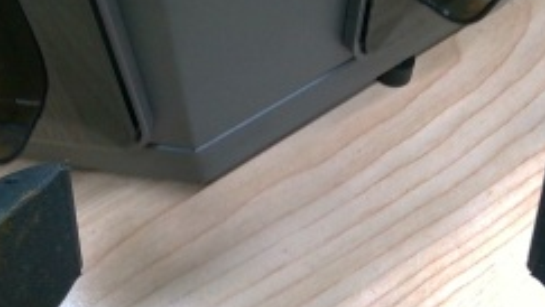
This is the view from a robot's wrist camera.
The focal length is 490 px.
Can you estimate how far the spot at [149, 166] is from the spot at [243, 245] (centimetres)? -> 3.4
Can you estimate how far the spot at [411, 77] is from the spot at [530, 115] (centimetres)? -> 4.0
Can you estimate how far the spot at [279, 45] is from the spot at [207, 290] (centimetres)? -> 6.5
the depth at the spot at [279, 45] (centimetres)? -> 12.1
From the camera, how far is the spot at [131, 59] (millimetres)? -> 102
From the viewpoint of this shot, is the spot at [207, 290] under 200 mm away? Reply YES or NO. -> YES
